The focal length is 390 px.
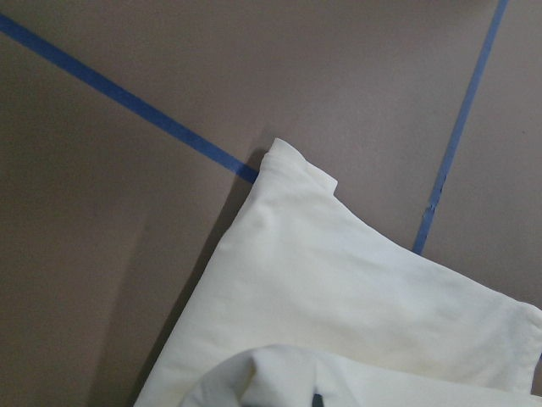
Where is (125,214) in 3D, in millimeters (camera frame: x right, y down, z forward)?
(-91, 6, 247)

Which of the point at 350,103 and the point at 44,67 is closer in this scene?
the point at 44,67

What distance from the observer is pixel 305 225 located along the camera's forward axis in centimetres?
27.6

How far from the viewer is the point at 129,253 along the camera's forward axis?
0.804 ft

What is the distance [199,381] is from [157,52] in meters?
0.212

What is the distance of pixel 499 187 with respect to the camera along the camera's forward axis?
14.21 inches

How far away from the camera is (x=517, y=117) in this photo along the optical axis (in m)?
0.381

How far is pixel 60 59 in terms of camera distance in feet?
0.802

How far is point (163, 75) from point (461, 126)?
0.854 feet

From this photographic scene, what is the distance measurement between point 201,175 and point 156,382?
13.2 cm

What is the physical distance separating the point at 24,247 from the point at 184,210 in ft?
0.307

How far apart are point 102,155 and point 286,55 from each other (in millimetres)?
154

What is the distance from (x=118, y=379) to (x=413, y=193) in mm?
254

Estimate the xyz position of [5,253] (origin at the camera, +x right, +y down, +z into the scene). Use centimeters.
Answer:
(-15.1, 2.7, 22.3)

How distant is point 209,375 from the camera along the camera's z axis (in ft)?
0.749

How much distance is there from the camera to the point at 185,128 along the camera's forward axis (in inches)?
10.44

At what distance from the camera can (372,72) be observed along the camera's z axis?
0.326 metres

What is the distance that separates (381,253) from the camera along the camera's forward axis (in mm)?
294

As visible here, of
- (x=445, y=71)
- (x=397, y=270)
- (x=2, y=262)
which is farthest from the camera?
(x=445, y=71)

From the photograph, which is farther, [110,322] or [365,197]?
[365,197]

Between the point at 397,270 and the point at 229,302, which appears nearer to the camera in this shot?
the point at 229,302

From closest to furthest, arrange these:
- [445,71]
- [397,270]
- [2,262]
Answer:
[2,262] → [397,270] → [445,71]

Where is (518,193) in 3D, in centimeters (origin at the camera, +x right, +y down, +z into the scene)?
(23.2, -1.1, 36.9)
